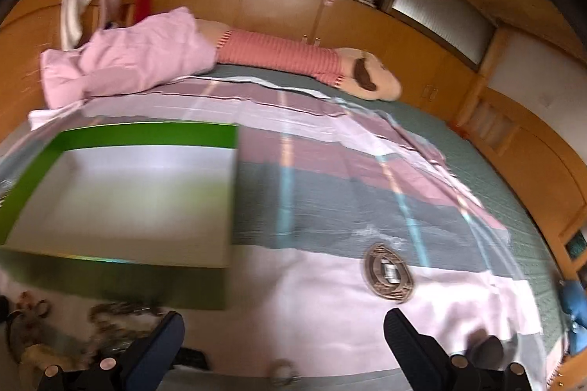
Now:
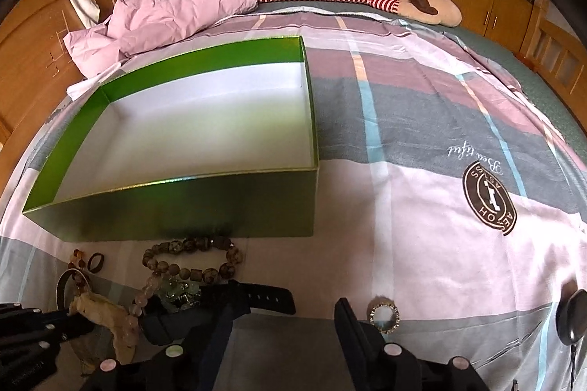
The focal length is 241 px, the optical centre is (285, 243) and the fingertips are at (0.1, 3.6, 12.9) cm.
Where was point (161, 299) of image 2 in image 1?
[103, 352]
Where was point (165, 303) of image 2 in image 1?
[106, 354]
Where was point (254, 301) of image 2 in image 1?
[177, 360]
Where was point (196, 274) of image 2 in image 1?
[132, 334]
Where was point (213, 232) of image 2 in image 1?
[147, 299]
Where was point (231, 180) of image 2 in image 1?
[160, 268]
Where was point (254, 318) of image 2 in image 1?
[178, 372]
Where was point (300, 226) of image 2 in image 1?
[216, 303]
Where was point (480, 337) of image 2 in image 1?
[376, 388]
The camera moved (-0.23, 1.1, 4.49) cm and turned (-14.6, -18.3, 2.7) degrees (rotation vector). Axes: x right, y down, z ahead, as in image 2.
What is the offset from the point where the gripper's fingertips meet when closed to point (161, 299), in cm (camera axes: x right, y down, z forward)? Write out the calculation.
Same point in image 1: (103, 352)
Lens distortion: too large to triangulate
Depth by eye ≈ 15.0 cm
Right of the camera ≈ -8.7 cm
Down from the camera ≈ 3.9 cm
Offset = (right, down, depth) − fingertips = (-8.7, 3.9, 15.0) − (0.1, 3.6, 12.9) = (-8.8, 0.3, 2.1) cm
Is that point where the fingertips would close? no
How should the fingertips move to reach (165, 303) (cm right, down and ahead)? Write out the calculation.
Same point in image 1: (106, 354)
Lens distortion: too large to triangulate
Depth by eye ≈ 14.9 cm
Right of the camera ≈ -8.3 cm
Down from the camera ≈ 4.2 cm
Offset = (right, down, depth) − fingertips = (-8.3, 4.2, 14.9) − (0.1, 3.6, 12.9) = (-8.4, 0.6, 2.0) cm
Is that point where the fingertips would close? no
